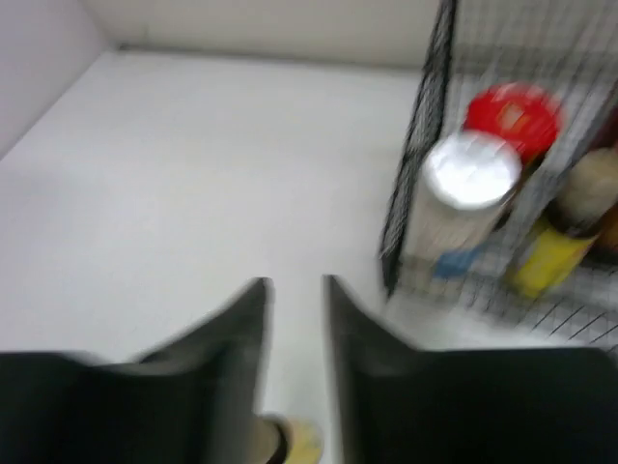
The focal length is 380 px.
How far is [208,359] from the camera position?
0.235ft

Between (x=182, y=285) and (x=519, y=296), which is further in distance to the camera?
(x=182, y=285)

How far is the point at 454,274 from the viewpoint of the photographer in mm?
308

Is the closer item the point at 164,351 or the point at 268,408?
the point at 164,351

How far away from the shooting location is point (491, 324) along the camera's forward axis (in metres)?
0.36

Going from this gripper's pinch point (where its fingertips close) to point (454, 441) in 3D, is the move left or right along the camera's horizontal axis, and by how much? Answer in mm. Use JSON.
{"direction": "right", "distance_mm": 16}

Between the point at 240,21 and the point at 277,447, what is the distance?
64.2 centimetres

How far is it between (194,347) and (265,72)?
0.63m

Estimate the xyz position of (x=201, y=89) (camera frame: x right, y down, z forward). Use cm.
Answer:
(-18.7, -24.8, 64.9)

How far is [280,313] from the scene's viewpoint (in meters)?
0.41

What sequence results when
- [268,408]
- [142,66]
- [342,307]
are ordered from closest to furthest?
[342,307]
[268,408]
[142,66]

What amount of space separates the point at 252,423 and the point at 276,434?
15.7 cm

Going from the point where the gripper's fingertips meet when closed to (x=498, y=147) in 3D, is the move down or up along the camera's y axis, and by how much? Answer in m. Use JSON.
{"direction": "up", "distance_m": 0.075}

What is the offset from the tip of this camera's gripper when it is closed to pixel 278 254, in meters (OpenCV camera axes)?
(-0.033, 0.004, 0.303)

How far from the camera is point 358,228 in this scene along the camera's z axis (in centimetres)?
44.9

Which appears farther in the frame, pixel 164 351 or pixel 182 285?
pixel 182 285

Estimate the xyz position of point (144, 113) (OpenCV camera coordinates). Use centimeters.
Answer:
(-28.3, -20.6, 64.5)

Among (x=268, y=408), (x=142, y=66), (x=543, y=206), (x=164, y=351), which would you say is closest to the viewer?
(x=164, y=351)

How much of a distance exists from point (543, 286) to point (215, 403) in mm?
304

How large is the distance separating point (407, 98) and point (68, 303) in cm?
53.0

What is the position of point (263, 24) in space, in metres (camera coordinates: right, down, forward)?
(-0.079, -0.348, 0.629)

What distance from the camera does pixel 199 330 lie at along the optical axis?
0.303 ft

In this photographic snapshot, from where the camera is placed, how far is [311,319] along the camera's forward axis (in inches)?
15.89

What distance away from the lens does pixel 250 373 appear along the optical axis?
10.2cm

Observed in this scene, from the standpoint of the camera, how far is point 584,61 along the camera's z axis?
485 mm

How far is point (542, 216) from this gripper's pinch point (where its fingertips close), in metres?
0.21

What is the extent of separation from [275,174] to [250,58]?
0.28 meters
